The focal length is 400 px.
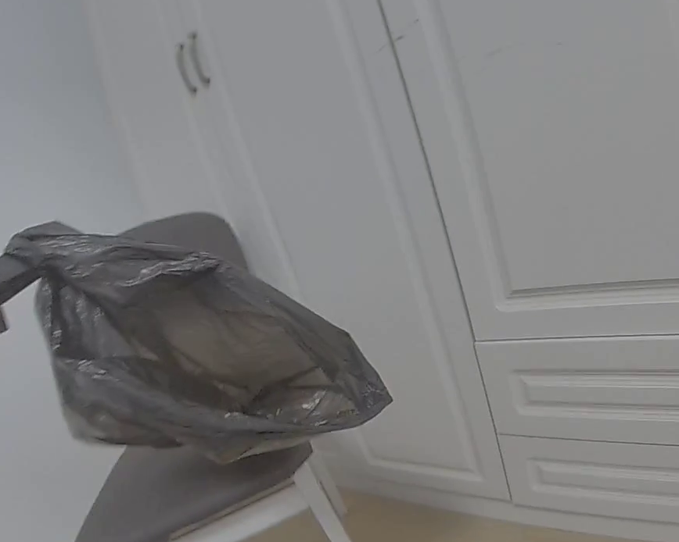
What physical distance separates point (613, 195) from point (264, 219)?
0.590m

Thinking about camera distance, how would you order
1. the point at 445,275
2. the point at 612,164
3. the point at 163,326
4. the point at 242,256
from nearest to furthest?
the point at 163,326 < the point at 612,164 < the point at 445,275 < the point at 242,256

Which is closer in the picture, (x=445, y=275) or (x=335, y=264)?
(x=445, y=275)

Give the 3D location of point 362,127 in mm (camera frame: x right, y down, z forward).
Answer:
(29, -209, 597)

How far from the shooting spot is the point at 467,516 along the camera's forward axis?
0.746 m

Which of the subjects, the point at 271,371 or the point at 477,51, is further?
the point at 477,51

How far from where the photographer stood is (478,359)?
0.598 meters

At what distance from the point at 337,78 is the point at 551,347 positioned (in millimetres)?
495

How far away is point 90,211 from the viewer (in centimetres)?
102.9

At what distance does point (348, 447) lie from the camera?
2.985ft

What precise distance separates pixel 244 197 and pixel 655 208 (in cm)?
68.5

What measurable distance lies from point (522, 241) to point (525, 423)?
0.305m

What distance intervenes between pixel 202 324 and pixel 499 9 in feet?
1.523

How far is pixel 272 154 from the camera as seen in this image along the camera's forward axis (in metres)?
0.723

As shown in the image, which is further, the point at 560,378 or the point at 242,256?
the point at 242,256

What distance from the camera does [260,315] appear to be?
1.129ft

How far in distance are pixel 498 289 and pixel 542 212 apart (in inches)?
4.97

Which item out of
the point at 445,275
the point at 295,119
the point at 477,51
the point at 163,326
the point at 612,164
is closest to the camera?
the point at 163,326

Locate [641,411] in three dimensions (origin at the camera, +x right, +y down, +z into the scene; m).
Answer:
(0.423, 0.179, 0.441)

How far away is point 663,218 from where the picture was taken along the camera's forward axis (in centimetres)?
37.6

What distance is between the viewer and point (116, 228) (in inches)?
41.38

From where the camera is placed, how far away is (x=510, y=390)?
1.887 ft

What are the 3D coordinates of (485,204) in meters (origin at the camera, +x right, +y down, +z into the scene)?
(0.187, -0.093, 0.518)
